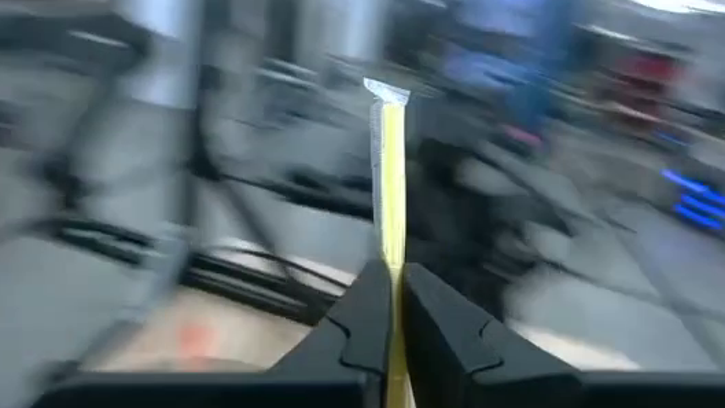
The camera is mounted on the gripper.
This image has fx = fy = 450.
[request] depth check: pixel (48, 356) beyond pixel (228, 313)? Write 1 for yes and 0 for no.
[reply] 0
[request] If I'm looking through this camera, how far away is pixel (194, 353)?
[reply] 587mm
[request] Could you tell me how far apart pixel (271, 319) and pixel (209, 139) really are?
[reply] 283mm
[request] Less than 2000mm from the camera: is that where pixel (209, 139) is? Write 1 for yes and 0 for no.
[reply] 1
[request] Along the viewing direction, how far away is pixel (271, 319)?
[reply] 681mm
